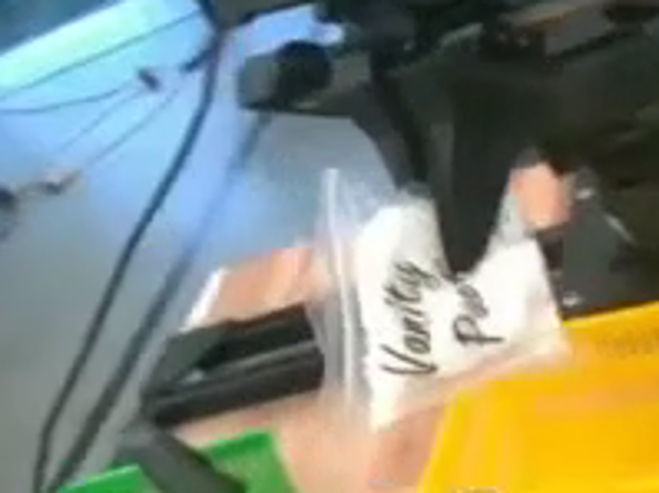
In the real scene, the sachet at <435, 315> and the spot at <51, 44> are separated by 5241mm, point to point.
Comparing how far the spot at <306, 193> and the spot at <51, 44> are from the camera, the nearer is the spot at <306, 193>.
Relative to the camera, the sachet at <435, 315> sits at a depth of 371mm.
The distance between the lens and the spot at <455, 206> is 372mm.
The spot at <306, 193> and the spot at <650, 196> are 2532mm apart.
